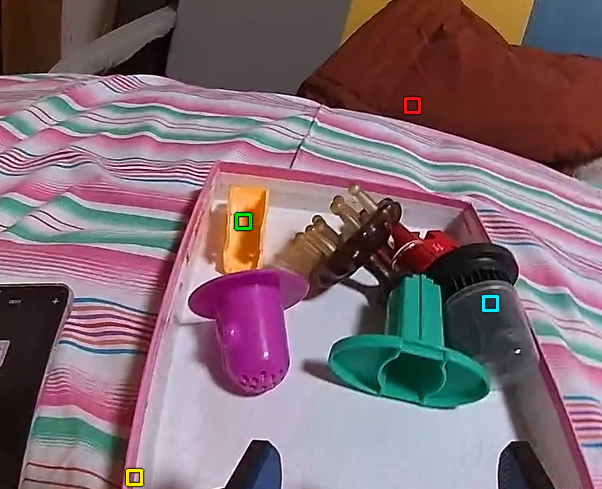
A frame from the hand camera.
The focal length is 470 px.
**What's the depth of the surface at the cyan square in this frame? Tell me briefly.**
Estimated at 21.1 centimeters.

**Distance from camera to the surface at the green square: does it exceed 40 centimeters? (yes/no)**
no

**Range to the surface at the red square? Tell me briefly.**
Maybe 56.1 centimeters.

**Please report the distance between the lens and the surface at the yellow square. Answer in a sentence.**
It's 14.0 centimeters away.

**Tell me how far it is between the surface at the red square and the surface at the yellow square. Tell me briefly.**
~53.0 centimeters

